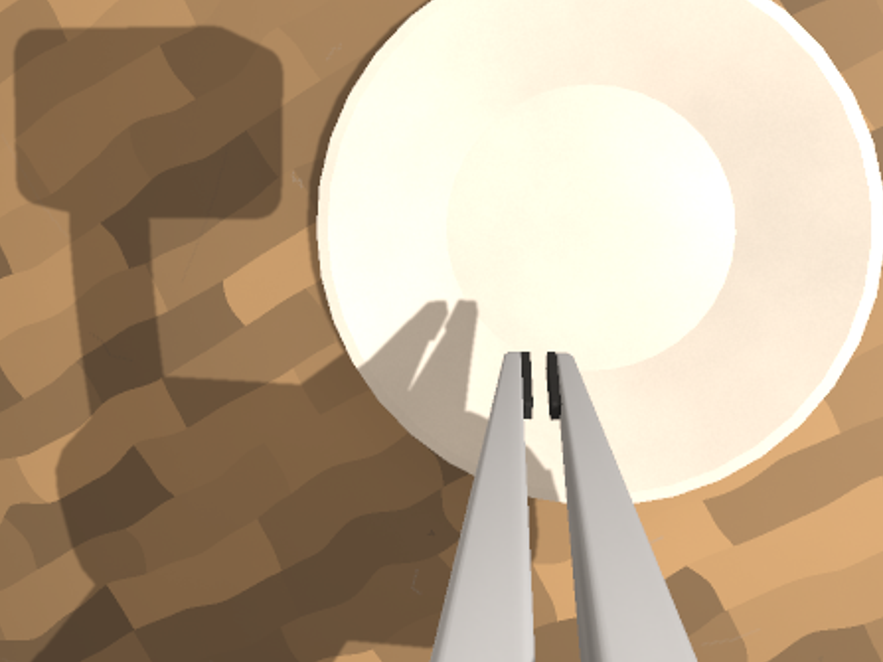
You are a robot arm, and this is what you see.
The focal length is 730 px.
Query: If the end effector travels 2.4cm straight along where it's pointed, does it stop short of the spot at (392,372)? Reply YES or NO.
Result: YES.
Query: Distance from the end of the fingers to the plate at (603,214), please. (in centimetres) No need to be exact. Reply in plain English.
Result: Around 7cm, I'd say.
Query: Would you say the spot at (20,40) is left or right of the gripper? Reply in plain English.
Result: Should be left.
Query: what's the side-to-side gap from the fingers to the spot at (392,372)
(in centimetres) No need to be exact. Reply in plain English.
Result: 4cm left or so.
